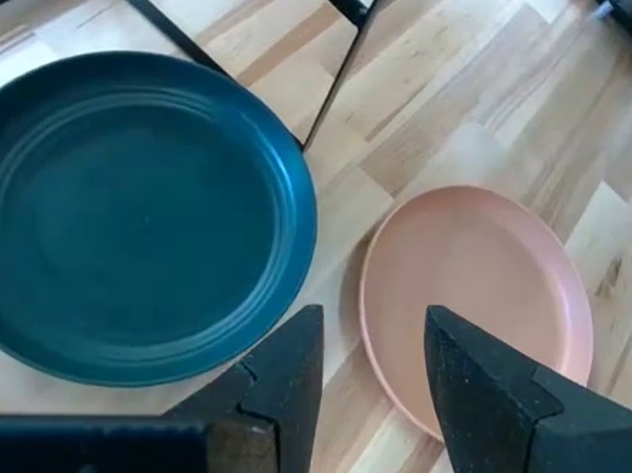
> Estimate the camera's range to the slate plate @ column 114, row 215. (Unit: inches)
Approximately 11 in.
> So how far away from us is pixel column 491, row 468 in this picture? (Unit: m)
It's roughly 0.07 m from the lens.
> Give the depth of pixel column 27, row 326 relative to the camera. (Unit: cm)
Approximately 24 cm.
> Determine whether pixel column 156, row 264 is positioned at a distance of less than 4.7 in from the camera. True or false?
False
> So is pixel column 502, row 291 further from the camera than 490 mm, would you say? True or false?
False
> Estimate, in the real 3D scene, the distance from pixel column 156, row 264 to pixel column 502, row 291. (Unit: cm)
About 25 cm, straight-line.
